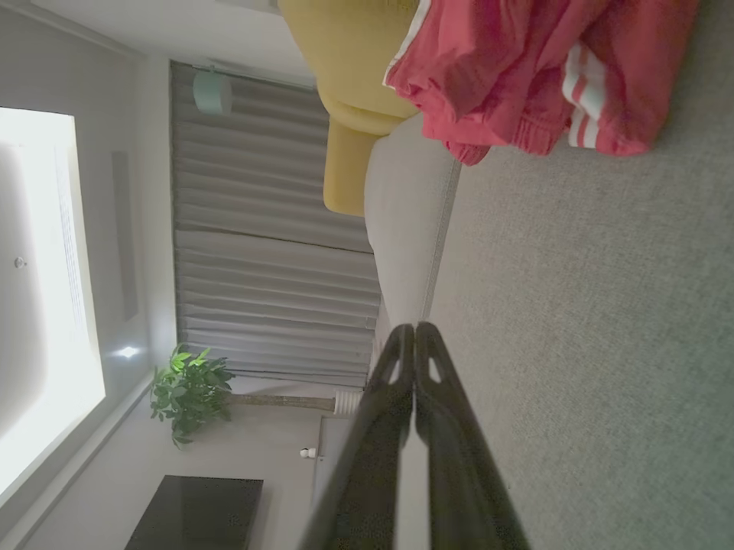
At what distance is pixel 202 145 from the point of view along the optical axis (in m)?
3.695

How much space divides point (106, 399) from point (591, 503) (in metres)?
4.311

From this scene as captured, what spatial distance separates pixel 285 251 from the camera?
400.5 centimetres

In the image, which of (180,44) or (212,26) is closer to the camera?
(212,26)

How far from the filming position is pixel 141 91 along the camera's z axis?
3.458 m

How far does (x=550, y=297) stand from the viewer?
0.629ft

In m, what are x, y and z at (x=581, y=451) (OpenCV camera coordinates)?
(0.097, 0.080, 0.154)

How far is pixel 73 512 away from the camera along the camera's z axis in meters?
2.627

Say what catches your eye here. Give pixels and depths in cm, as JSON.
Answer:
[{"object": "garment", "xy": [533, 69], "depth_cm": 15.3}]

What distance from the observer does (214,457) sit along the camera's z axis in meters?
3.169

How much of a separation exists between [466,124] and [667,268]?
11.3 centimetres

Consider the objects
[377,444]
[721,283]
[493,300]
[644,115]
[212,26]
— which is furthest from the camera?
[212,26]

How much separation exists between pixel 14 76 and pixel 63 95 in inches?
14.54

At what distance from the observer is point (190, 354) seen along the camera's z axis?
3.845 m

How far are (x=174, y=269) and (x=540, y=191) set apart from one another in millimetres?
4207

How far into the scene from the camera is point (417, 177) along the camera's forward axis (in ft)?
2.539

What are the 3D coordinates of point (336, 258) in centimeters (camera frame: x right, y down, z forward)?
(-30.9, -16.6, 406.1)

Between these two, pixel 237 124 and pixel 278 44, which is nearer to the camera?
pixel 278 44
